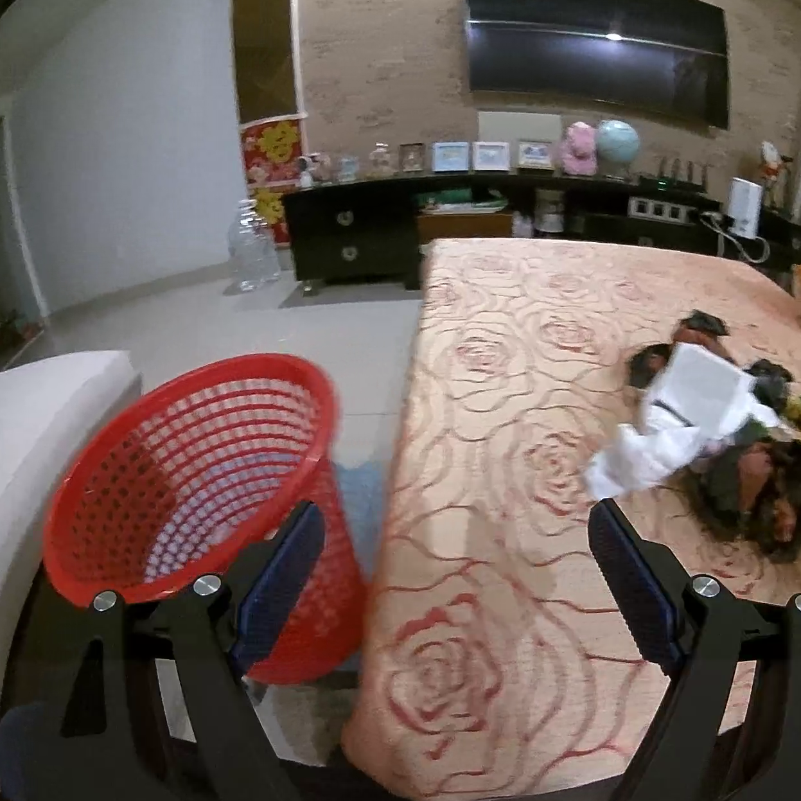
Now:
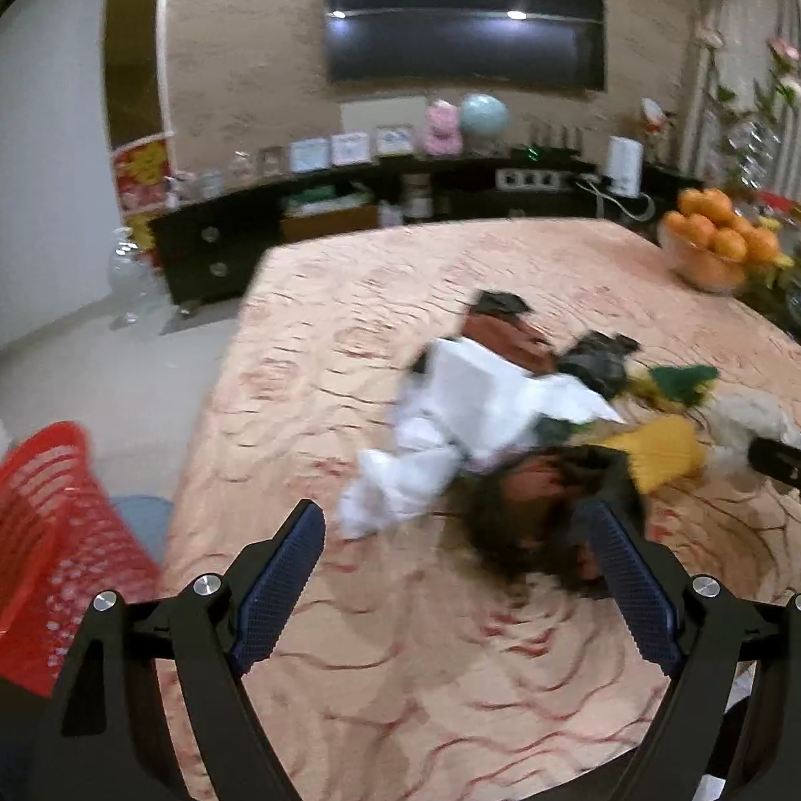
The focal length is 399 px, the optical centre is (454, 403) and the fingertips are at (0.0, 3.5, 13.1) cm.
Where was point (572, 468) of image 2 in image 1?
[782, 455]
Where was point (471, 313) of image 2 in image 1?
[682, 327]
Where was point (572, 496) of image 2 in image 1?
[778, 476]
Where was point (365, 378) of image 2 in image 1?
[579, 368]
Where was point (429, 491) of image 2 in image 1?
[680, 462]
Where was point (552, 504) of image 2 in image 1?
[766, 481]
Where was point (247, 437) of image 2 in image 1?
[475, 403]
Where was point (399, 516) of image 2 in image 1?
[642, 483]
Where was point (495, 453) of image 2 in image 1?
[719, 441]
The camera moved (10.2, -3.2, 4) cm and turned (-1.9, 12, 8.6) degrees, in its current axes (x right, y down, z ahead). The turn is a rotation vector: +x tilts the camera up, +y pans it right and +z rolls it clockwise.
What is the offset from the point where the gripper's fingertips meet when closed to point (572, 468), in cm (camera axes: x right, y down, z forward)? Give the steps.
Match in image 1: (782, 455)
Lens distortion: too large to triangulate
Estimated depth ~ 17.4 cm
Right of the camera ~ 5.4 cm
Down from the camera ~ 2.9 cm
Offset = (right, down, depth) - fingertips = (5.4, 2.9, 17.4) - (0.0, 3.5, 13.1) = (5.4, -0.6, 4.3) cm
Is that point where the fingertips would close? no
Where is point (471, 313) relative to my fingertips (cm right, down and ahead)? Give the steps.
Match in image 1: (682, 327)
Lens distortion: too large to triangulate
Estimated depth ~ 26.8 cm
Right of the camera ~ 1.2 cm
Down from the camera ~ -6.2 cm
Offset = (right, down, depth) - fingertips = (1.2, -6.2, 26.8) - (0.0, 3.5, 13.1) = (1.2, -9.7, 13.7) cm
Is that point where the fingertips would close? no
